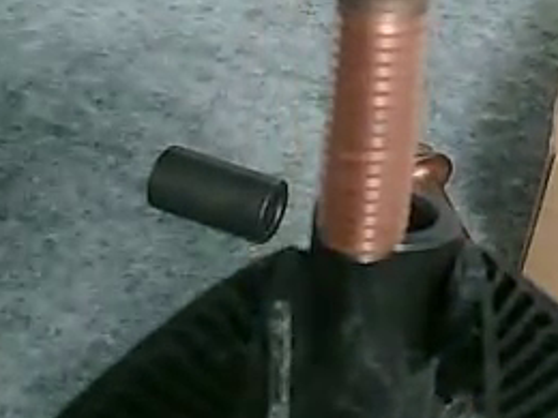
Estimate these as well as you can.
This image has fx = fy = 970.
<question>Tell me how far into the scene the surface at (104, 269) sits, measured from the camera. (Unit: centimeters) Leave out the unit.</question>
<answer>26.2</answer>
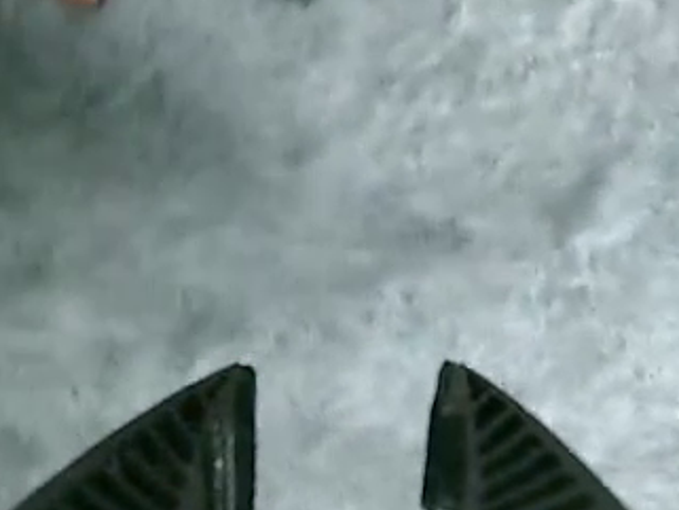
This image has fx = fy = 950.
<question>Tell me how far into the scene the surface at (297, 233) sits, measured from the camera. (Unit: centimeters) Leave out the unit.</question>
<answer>18.2</answer>
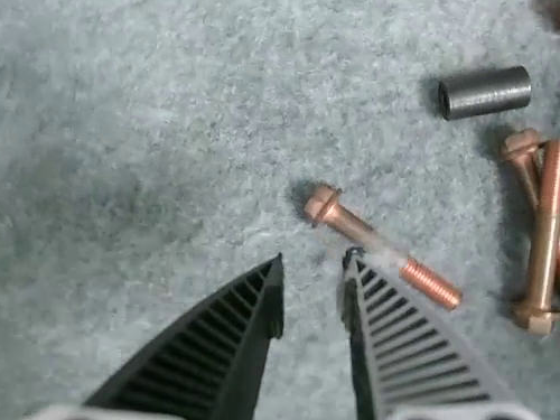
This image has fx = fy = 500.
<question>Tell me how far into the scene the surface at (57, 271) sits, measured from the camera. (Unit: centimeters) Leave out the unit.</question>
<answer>22.9</answer>
